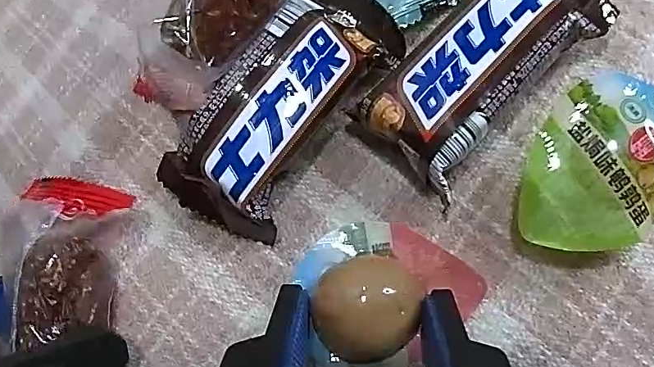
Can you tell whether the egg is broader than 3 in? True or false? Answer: False
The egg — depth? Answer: 4.6 in
